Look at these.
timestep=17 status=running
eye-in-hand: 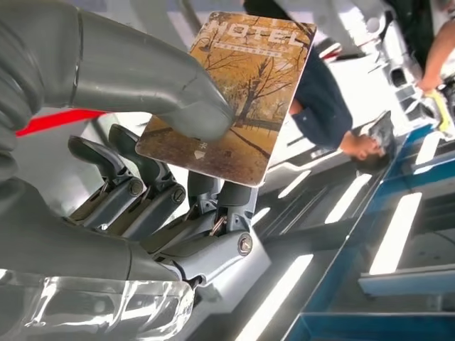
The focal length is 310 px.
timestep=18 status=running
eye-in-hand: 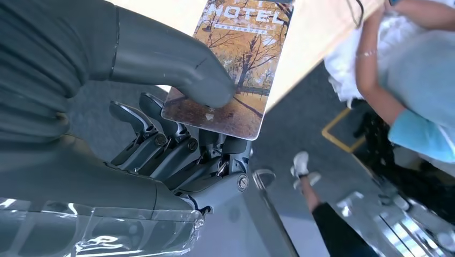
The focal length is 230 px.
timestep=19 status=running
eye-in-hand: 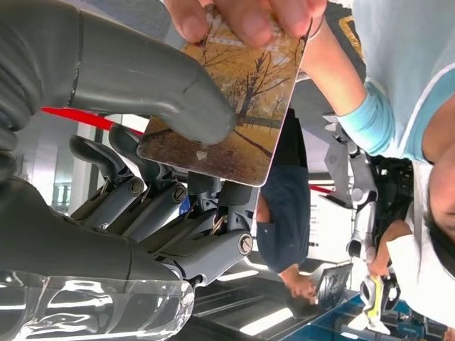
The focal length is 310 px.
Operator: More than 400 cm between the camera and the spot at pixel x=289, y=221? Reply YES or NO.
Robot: NO
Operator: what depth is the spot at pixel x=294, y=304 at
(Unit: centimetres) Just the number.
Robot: 206
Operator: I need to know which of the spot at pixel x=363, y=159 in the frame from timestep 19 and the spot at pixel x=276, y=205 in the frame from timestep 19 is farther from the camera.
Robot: spot at pixel x=276, y=205 in the frame from timestep 19
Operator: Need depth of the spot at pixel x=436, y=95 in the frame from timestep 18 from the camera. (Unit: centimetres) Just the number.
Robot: 65
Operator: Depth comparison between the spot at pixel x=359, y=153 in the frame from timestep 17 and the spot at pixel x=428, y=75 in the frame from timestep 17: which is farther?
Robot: spot at pixel x=359, y=153 in the frame from timestep 17
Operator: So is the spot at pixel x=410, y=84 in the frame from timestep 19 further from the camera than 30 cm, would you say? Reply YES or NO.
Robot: YES
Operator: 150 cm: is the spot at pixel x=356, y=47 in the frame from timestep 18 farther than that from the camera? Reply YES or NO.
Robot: NO
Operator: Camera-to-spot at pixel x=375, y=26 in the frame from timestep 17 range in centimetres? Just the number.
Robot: 141
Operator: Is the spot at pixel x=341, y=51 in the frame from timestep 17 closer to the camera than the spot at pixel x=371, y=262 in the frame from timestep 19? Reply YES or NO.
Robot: NO
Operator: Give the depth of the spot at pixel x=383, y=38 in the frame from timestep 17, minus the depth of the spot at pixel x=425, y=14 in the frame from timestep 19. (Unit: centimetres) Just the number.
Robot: 81
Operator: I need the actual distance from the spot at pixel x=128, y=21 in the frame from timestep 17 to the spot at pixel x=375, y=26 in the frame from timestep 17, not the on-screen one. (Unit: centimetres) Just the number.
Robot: 113
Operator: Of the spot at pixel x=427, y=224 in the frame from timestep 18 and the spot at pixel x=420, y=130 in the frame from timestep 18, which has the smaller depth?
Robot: spot at pixel x=420, y=130 in the frame from timestep 18
